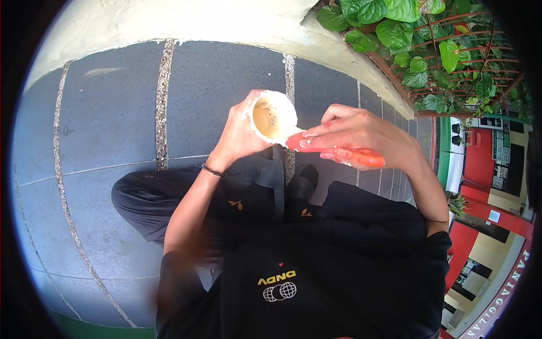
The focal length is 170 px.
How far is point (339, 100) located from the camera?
69.8cm

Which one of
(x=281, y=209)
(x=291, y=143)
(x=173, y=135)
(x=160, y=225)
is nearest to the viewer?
(x=291, y=143)

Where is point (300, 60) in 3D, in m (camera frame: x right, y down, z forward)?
(0.094, -0.423, 0.571)

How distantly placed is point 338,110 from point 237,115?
0.162 m

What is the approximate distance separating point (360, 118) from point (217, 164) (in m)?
0.242

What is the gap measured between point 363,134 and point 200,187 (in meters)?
0.273

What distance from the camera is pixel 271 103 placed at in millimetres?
314

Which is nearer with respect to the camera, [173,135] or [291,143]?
[291,143]

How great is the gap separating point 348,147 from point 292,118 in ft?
0.480

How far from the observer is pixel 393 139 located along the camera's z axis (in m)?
0.175

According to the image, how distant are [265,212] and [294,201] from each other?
119 mm

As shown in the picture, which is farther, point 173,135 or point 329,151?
point 173,135

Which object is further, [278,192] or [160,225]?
[278,192]

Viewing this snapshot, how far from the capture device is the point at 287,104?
1.000 ft

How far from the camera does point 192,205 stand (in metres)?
0.290

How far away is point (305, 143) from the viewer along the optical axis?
22.3 cm

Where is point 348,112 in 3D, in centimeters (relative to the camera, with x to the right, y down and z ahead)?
(9.5, -7.6, 20.5)

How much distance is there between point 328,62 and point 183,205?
0.707 m

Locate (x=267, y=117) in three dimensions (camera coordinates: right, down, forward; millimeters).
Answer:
(-19, -111, 357)

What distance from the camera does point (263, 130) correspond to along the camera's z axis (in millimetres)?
365

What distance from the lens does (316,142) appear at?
21.1cm

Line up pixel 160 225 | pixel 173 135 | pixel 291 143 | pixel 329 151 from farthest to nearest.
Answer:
pixel 173 135 > pixel 160 225 > pixel 291 143 > pixel 329 151

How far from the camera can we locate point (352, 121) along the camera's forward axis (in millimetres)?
190
